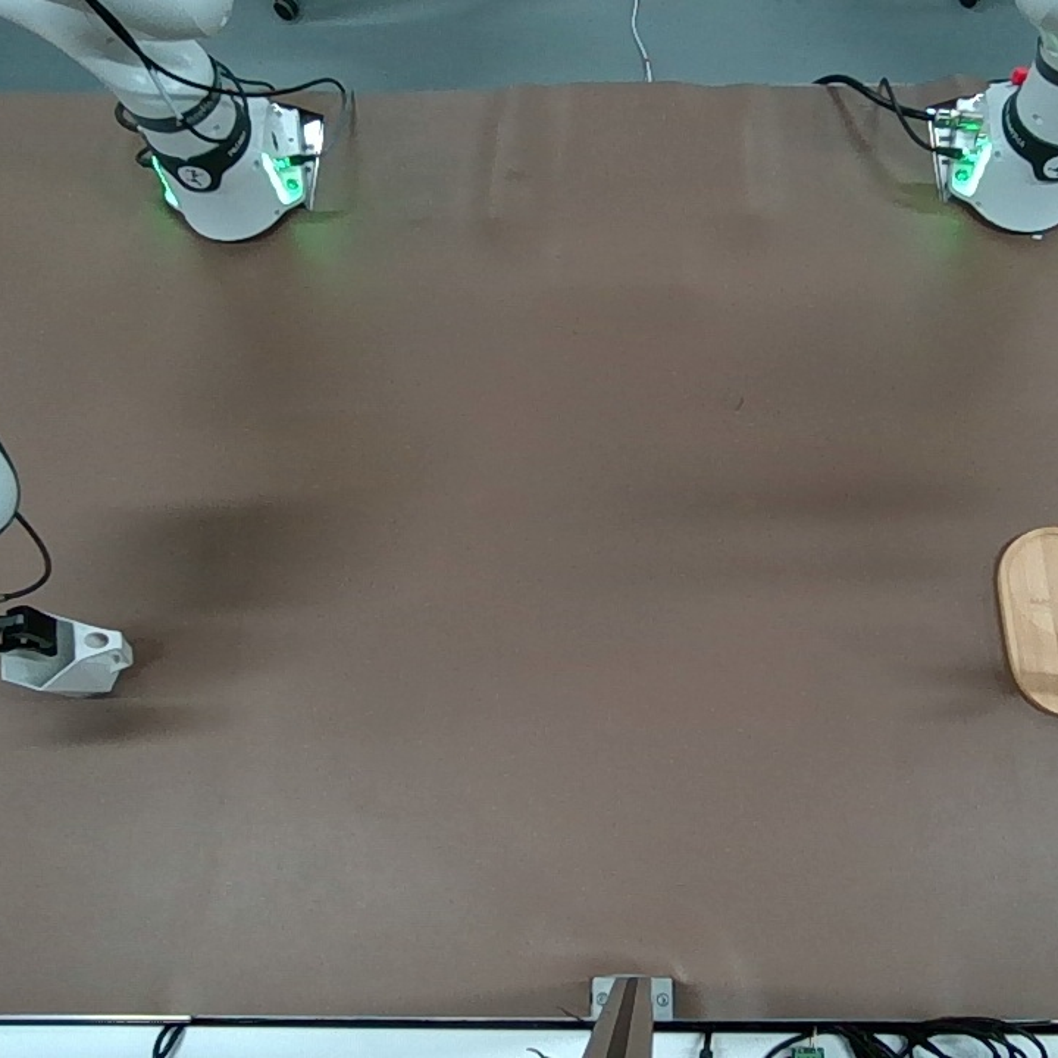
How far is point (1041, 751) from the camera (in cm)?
104.3
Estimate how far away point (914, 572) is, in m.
1.118
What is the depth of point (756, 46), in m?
2.472
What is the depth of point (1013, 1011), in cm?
94.9
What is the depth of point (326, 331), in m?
1.244
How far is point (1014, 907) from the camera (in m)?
0.988
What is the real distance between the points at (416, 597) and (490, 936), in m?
0.381
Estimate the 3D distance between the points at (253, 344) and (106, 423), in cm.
20.5
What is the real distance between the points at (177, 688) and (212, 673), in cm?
4.1
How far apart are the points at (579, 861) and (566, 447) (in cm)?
48.4
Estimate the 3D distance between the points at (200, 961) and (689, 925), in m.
0.505
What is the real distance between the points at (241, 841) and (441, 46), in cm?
216.5
